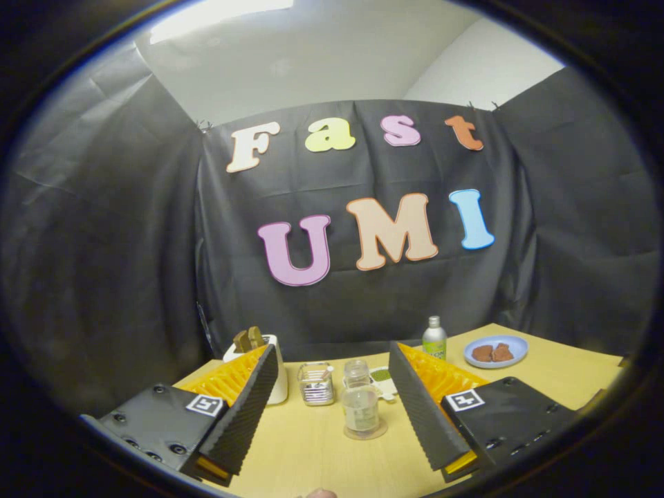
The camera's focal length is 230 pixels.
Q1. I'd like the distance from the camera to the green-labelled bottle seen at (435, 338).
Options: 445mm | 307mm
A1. 445mm

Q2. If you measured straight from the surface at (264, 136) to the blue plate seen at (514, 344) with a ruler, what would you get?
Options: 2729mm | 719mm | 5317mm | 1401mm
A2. 1401mm

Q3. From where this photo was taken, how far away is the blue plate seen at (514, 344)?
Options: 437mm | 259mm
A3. 437mm

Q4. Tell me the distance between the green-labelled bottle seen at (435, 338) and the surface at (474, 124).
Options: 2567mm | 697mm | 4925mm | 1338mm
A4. 1338mm

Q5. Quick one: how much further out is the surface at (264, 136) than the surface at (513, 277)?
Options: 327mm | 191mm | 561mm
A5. 191mm

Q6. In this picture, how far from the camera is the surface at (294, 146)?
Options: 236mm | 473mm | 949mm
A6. 949mm

